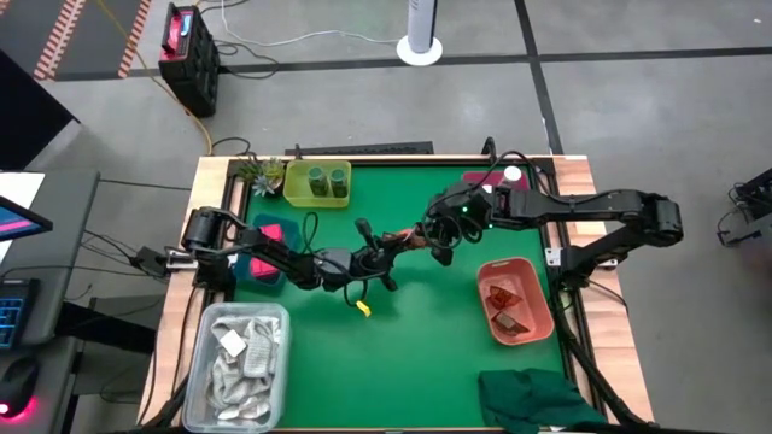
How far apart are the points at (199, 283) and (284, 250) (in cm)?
28.3
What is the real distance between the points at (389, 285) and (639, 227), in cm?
50.6
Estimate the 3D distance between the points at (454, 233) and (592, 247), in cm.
31.4
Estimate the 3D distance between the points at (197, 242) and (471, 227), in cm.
52.4
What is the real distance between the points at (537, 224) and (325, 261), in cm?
42.2
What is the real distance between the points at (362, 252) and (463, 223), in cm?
22.1
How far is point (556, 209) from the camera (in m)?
0.705
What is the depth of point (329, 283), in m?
0.859
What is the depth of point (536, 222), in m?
0.722
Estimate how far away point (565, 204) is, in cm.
70.3
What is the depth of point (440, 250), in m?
0.793
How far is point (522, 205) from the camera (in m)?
0.724
